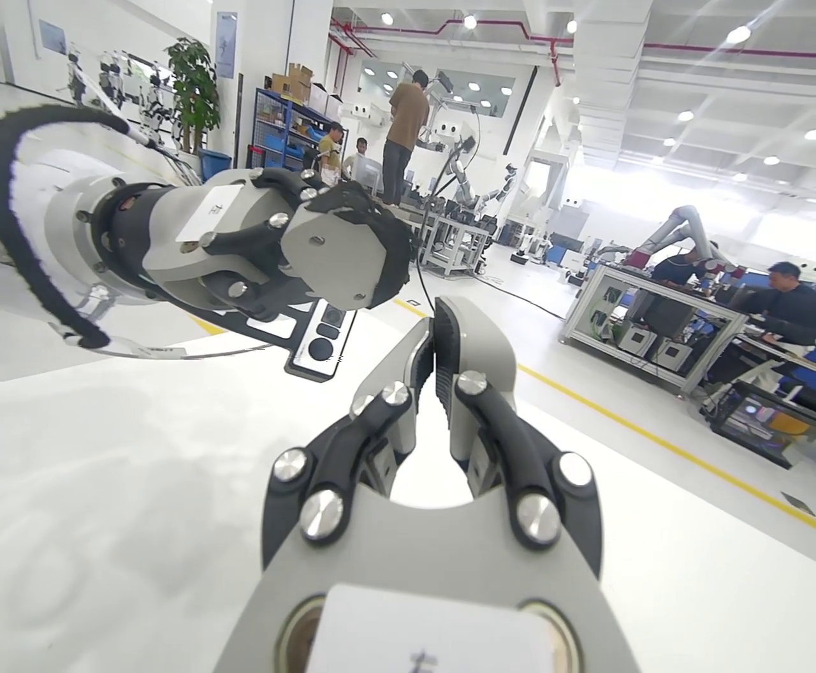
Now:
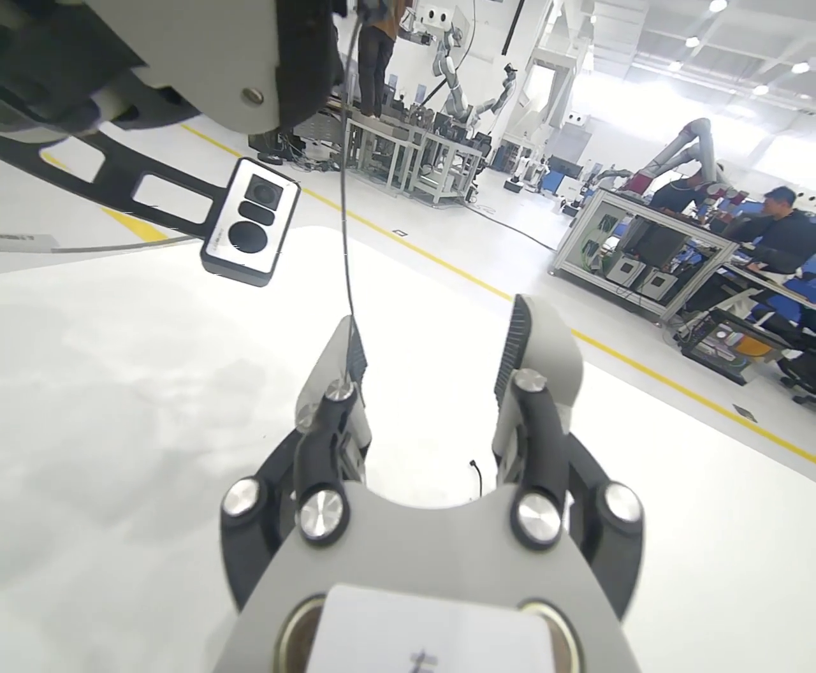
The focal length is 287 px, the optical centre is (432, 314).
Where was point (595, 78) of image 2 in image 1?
[586, 170]
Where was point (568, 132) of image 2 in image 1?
[567, 213]
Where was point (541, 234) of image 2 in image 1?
[549, 303]
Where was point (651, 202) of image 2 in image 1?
[652, 276]
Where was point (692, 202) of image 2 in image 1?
[693, 276]
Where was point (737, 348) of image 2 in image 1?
[771, 425]
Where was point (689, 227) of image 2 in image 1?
[694, 299]
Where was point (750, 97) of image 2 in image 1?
[732, 183]
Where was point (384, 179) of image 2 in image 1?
hidden
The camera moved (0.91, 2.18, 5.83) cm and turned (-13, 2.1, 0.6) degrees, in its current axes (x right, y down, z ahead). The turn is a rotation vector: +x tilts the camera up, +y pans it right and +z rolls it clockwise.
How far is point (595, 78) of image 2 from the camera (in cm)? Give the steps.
Match in image 1: (586, 170)
Lens distortion: small
Corrected for the turn = (586, 170) rotated by (13, -2.1, -0.6) degrees = (594, 79)
Shift in x = 594 − 595 = -1 px, too small to triangulate
Estimated depth ≈ 531.2 cm
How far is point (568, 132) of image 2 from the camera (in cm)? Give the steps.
Match in image 1: (567, 213)
Lens distortion: small
Corrected for the turn = (567, 213) rotated by (13, -2.1, -0.6) degrees = (568, 133)
Shift in y = 133 − 132 = 1 px, too small to triangulate
Estimated depth ≈ 556.8 cm
